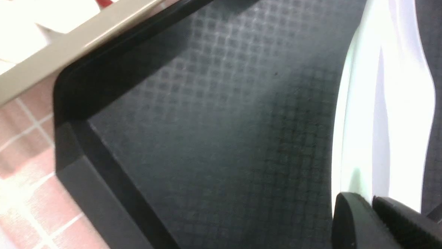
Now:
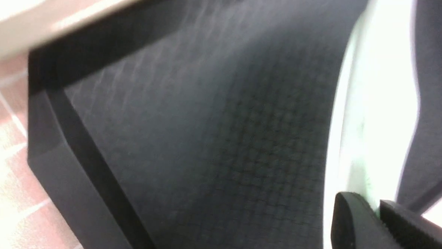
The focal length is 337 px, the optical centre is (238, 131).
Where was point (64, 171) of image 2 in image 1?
[86, 180]
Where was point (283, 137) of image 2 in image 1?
[291, 133]
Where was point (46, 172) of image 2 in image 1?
[72, 182]
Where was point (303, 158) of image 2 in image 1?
[315, 151]
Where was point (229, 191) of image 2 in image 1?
[242, 190]
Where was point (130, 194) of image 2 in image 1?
[150, 199]
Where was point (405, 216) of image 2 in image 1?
on the gripper
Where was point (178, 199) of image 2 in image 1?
[193, 200]
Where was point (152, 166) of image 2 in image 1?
[166, 172]
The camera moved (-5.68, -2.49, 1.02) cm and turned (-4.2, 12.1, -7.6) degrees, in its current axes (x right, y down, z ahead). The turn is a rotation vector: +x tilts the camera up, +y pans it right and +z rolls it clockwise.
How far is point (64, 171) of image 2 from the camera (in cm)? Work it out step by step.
In image 1: (86, 180)
Lens distortion: small
Without the rotation = (86, 180) rotated by (4.2, -12.1, 7.6) degrees = (-13, 132)
Shift in x = -13 - 64 = -77 px
Pixels from centre = -13 - 238 = -251 px
Depth = (focal length · move right - pixels from centre · move ahead) / shift = (337 · (-5.68) - (-251) · 1.02) / (-77) = (-1914.16 - (-256.02)) / (-77) = -1658.14 / (-77) = 21.5 cm
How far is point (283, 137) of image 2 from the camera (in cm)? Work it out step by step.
In image 1: (291, 133)
Lens distortion: small
Without the rotation = (291, 133) rotated by (4.2, -12.1, 7.6) degrees = (221, 111)
Shift in x = 221 - 283 = -62 px
Pixels from centre = 221 - 238 = -17 px
Depth = (focal length · move right - pixels from centre · move ahead) / shift = (337 · (-5.68) - (-17) · 1.02) / (-62) = (-1914.16 - (-17.34)) / (-62) = -1896.82 / (-62) = 30.6 cm
